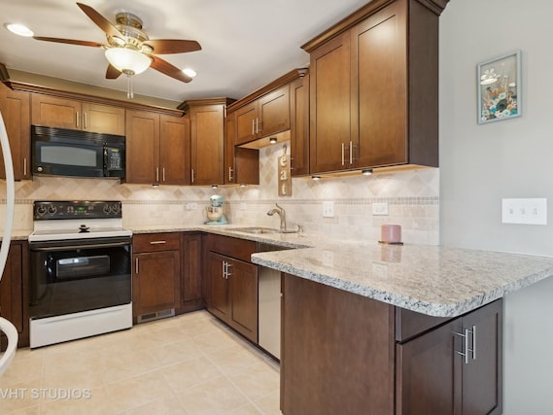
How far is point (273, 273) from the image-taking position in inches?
81.5

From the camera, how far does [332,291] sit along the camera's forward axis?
1193 millimetres

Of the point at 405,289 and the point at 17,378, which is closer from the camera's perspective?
the point at 405,289

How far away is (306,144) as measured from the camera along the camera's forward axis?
2.24m

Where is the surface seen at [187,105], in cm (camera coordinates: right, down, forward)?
(-102, -116, 334)

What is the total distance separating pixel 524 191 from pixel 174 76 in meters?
2.39

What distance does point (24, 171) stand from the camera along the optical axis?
2521mm

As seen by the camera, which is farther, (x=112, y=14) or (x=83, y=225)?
(x=83, y=225)

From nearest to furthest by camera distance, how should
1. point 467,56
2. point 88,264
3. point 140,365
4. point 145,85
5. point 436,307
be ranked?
point 436,307
point 467,56
point 140,365
point 88,264
point 145,85

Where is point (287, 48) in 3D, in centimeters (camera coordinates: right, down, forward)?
(8, -127, 237)

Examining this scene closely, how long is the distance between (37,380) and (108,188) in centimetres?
187

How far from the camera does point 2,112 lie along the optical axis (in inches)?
95.1

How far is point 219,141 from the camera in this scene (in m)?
3.27

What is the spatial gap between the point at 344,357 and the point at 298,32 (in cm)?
209

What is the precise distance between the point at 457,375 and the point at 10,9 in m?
3.13

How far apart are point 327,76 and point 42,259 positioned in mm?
2588

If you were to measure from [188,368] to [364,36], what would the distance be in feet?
8.09

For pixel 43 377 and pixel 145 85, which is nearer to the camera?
pixel 43 377

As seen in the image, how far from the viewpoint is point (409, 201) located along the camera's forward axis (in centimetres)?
194

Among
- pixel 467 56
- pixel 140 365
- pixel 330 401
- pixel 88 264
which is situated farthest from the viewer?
pixel 88 264

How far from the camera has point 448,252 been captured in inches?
62.5

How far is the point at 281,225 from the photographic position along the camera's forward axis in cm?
285

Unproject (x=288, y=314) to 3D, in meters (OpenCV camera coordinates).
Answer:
(0.05, 0.52, 1.44)
